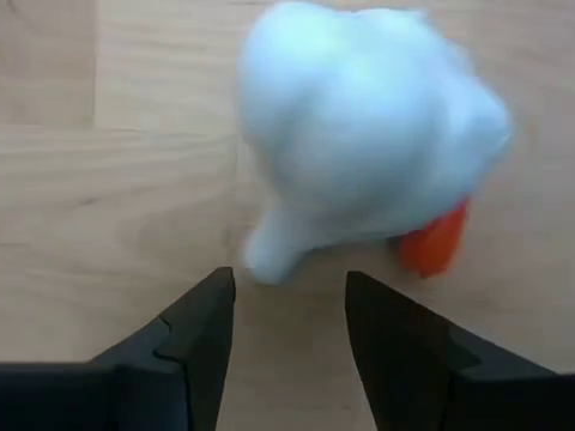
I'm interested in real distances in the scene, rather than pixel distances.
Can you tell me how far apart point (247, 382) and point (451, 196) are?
0.287 feet

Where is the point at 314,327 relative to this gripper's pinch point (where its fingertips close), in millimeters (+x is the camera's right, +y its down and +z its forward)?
(6, 17, 14)

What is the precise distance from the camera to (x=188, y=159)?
4.77 inches

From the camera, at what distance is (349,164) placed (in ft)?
0.24

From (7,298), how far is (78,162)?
55mm

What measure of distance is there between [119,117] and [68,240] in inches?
1.75

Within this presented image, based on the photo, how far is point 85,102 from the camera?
0.396 feet

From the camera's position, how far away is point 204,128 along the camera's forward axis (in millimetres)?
120

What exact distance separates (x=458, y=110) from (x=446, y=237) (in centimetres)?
3.9

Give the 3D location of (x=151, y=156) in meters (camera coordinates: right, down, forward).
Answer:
(-0.044, -0.019, 0.121)

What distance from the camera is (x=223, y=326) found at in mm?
84

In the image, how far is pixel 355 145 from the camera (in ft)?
0.23

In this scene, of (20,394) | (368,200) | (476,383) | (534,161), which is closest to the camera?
(20,394)

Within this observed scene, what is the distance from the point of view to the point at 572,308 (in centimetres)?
12.0

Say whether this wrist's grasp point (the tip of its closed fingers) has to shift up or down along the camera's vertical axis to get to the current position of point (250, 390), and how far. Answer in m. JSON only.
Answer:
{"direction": "down", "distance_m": 0.039}

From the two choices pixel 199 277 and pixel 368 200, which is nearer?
pixel 368 200

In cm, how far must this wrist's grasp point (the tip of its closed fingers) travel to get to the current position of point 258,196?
3.0

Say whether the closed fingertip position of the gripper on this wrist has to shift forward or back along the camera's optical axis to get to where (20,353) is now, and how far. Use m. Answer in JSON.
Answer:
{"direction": "forward", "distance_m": 0.020}

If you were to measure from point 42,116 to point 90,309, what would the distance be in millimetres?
66

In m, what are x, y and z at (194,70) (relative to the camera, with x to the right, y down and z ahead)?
(-0.029, -0.045, 0.119)

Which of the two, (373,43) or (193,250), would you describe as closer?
(373,43)

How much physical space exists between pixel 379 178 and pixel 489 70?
0.221 feet

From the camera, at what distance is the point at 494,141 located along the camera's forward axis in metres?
0.08

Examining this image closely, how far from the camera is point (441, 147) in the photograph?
2.98 inches

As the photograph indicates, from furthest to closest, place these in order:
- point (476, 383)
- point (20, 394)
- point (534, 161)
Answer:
point (534, 161) → point (476, 383) → point (20, 394)

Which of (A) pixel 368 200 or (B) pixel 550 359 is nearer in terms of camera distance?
(A) pixel 368 200

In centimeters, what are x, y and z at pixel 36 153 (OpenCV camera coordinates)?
(-8.4, -2.1, 12.3)
